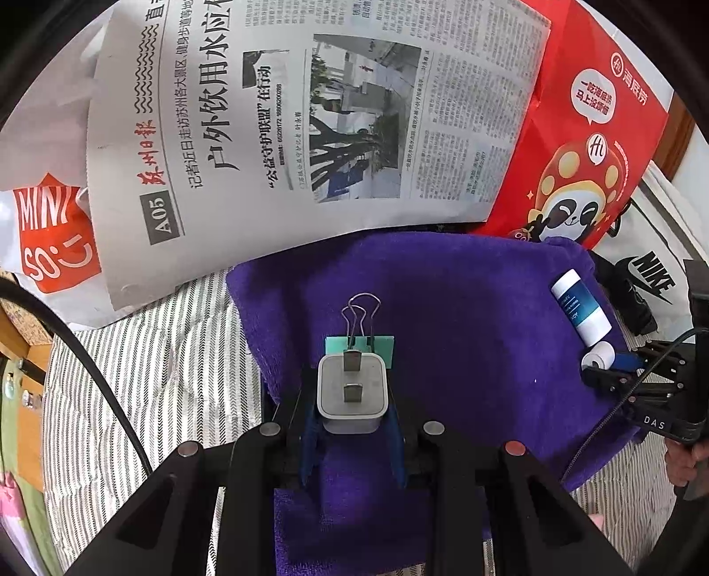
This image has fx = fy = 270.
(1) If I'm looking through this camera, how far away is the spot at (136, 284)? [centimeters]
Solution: 7.4 cm
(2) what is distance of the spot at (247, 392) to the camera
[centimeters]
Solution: 16.0 cm
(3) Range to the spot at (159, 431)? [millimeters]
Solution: 135 mm
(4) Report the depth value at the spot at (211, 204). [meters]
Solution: 0.096 m
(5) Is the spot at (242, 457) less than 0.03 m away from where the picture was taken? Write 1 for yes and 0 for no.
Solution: 0
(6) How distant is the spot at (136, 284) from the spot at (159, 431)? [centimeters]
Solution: 12.1 cm
